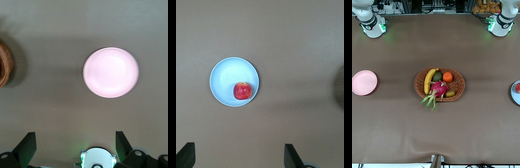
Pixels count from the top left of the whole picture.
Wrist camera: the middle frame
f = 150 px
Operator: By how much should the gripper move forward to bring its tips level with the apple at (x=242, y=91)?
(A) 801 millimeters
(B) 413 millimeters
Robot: B
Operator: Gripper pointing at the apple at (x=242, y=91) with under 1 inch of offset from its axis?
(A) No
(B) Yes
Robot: A
